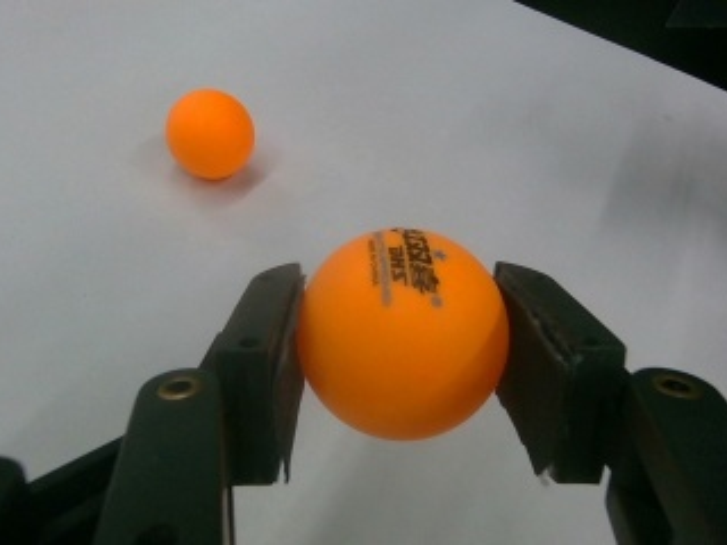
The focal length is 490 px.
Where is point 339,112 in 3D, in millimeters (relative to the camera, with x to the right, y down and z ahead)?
(-14, -95, 291)

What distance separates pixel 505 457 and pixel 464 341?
13.1cm

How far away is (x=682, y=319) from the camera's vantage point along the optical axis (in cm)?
24.2

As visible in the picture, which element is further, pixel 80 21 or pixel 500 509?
pixel 80 21

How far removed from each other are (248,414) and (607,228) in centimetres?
25.6

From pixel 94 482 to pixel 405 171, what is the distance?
0.752 feet

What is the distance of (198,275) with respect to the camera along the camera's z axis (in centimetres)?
20.4

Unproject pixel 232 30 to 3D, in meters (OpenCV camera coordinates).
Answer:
(-0.087, -0.161, 0.324)

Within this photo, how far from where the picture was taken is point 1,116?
23.6 centimetres

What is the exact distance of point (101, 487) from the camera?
64 millimetres

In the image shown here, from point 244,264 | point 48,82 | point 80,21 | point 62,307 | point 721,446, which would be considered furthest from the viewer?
point 80,21

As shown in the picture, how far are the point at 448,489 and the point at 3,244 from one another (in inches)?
7.76

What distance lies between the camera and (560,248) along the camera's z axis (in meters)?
0.256

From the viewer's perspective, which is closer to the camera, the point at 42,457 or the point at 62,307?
the point at 42,457

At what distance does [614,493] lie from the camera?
69 millimetres

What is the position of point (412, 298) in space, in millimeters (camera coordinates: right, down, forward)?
(7, 4, 69)

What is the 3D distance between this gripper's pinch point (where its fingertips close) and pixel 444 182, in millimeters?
170

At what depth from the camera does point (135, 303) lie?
19.1cm

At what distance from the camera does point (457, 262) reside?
7.6 centimetres

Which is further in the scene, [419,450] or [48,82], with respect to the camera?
[48,82]

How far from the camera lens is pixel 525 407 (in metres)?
0.080

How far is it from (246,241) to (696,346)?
214 mm

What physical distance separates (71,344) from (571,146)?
29.5cm

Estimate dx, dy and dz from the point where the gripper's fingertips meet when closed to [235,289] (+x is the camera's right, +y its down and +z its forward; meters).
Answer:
(-0.060, 0.000, 0.089)

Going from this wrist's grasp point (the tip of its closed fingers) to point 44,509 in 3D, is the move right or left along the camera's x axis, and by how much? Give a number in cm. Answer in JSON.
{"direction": "left", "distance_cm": 4.5}

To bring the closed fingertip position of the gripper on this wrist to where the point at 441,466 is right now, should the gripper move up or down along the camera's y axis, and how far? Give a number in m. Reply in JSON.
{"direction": "down", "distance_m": 0.061}

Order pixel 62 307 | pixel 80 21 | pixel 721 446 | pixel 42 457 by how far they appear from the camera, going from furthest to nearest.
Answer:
pixel 80 21, pixel 62 307, pixel 42 457, pixel 721 446
